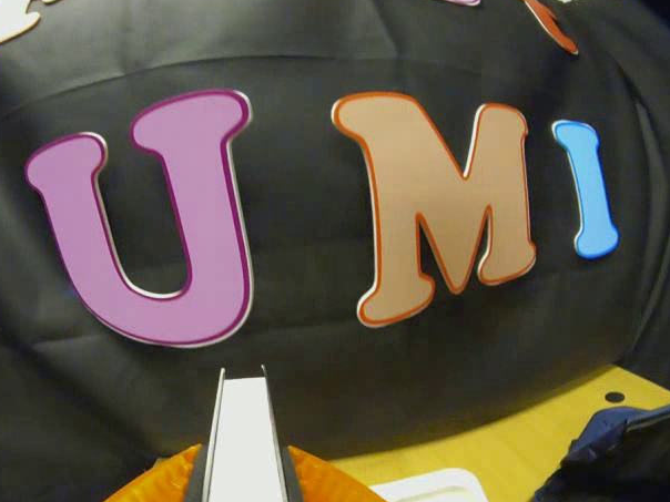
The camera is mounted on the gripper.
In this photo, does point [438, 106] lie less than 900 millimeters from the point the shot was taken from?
Yep.
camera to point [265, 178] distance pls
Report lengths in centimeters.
Approximately 37.9 centimeters.
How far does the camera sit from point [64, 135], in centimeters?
Approximately 32.4 centimeters.
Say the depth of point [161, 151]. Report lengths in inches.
Approximately 11.7 inches.
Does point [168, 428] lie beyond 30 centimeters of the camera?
Yep.
